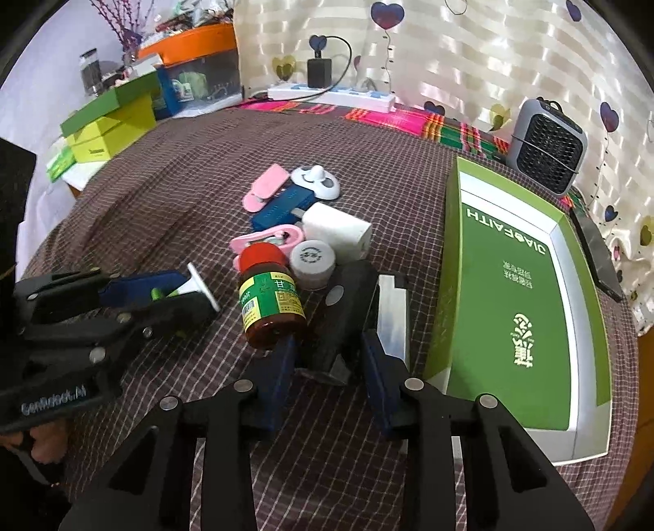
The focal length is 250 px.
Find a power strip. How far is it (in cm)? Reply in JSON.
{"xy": [371, 100], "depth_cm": 36.0}
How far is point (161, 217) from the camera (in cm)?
19.2
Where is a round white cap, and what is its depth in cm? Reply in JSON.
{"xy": [312, 257], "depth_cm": 14.3}
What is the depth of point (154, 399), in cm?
10.3
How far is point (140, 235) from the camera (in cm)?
17.9
